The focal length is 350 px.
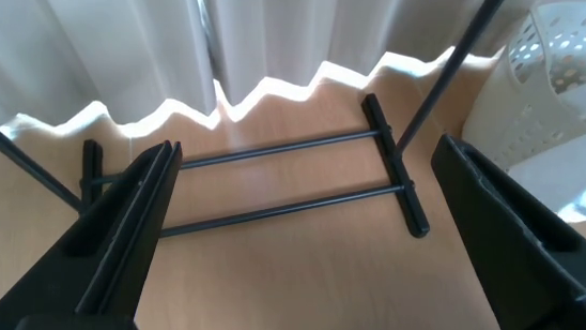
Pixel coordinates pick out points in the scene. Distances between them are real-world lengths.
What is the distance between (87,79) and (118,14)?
202mm

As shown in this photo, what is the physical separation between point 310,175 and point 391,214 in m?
0.219

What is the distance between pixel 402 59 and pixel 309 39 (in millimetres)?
361

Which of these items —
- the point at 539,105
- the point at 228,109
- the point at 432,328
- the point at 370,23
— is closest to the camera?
the point at 539,105

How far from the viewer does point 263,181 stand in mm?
875

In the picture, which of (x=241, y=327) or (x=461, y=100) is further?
(x=461, y=100)

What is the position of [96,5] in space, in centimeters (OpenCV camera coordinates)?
(-35.6, -28.9, 61.7)

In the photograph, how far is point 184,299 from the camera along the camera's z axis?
2.423 feet

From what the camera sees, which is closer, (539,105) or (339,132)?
(539,105)

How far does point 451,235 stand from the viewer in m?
0.832

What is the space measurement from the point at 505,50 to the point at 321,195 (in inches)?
19.61

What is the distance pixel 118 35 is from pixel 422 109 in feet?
2.064

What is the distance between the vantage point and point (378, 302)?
29.82 inches

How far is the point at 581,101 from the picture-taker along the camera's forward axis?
60.2 centimetres

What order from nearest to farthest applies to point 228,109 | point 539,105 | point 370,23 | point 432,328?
point 539,105, point 432,328, point 370,23, point 228,109

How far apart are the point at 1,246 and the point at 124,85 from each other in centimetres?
46.4

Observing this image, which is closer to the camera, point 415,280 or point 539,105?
point 539,105

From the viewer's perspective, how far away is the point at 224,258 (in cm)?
78.4

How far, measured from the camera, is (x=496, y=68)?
77.6cm

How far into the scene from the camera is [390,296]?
76.5cm

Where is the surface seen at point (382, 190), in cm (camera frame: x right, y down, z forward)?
(21.8, 6.1, 85.9)

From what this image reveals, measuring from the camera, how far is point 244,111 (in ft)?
3.189

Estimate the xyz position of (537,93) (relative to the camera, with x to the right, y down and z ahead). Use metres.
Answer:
(0.437, -0.128, 0.635)
